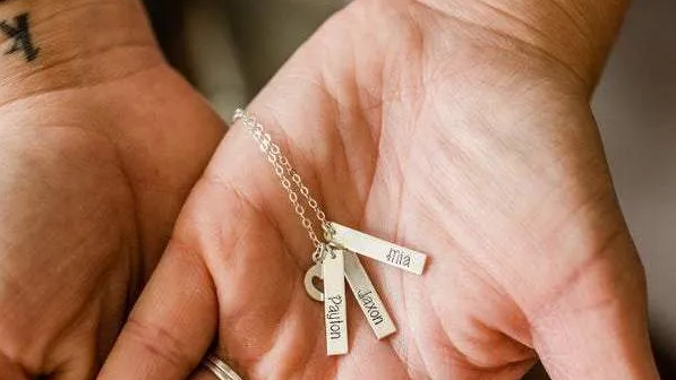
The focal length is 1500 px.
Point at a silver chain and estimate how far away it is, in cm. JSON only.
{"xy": [290, 184], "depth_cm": 35.9}
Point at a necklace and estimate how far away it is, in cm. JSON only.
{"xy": [335, 251], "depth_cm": 35.4}
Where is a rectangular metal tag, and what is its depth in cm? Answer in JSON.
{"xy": [335, 303], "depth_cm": 34.8}
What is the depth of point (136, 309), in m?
0.339
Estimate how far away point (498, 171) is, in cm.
33.3
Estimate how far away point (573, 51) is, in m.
0.370
